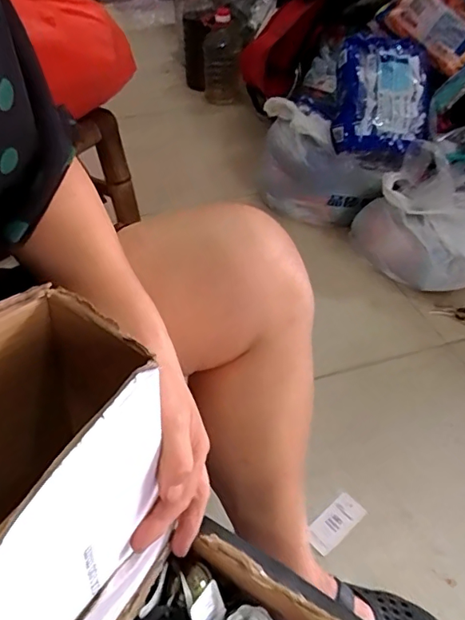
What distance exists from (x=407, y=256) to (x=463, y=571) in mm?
574

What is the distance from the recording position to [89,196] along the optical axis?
0.375 meters

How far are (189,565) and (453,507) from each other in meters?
0.466

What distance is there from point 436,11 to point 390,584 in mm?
975

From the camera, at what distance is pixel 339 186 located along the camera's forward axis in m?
1.059

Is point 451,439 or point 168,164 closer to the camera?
point 451,439

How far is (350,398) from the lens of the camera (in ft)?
2.881

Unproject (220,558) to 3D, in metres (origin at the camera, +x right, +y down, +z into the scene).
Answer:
(-0.009, 0.184, 0.369)

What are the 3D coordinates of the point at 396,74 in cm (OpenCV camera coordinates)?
(30.7, -44.0, 92.8)

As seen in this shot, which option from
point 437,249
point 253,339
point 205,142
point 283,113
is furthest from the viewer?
point 205,142

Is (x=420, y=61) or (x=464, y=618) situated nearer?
(x=464, y=618)

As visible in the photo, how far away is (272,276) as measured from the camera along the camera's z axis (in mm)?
398

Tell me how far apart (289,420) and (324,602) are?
148 mm

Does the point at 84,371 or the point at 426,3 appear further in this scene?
the point at 426,3

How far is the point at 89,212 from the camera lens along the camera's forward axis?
1.224 ft

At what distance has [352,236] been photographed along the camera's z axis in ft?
3.695

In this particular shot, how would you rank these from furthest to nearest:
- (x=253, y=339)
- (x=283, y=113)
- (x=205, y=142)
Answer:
(x=205, y=142) → (x=283, y=113) → (x=253, y=339)

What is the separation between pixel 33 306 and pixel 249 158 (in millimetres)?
1402

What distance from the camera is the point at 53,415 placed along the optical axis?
36.6 cm

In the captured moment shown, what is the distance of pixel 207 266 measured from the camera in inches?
15.40

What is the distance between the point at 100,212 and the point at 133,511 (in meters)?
0.215

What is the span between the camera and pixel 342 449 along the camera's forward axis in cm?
79.0

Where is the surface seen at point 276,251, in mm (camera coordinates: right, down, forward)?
(37, -48, 409)
